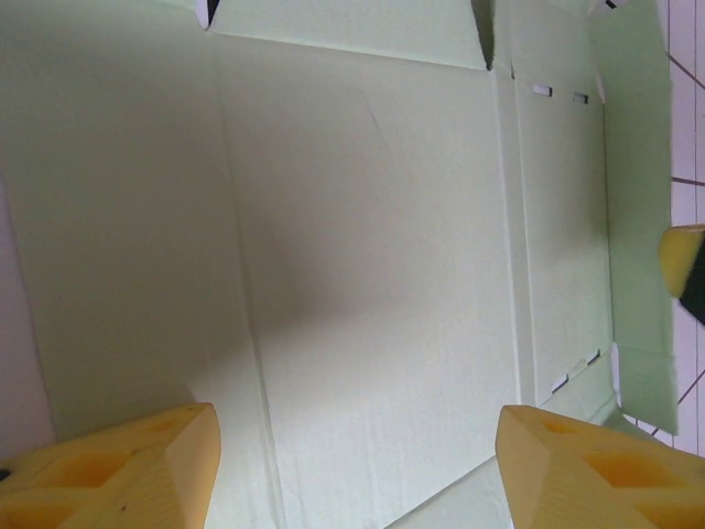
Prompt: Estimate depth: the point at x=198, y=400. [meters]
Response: About 0.095 meters.

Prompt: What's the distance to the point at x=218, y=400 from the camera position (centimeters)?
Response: About 9.8 centimeters.

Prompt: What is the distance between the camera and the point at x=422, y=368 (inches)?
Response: About 5.7 inches.

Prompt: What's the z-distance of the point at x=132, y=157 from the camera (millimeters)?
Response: About 85 millimeters.

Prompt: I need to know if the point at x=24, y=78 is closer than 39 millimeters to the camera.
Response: Nope.

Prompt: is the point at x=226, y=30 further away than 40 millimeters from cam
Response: Yep.

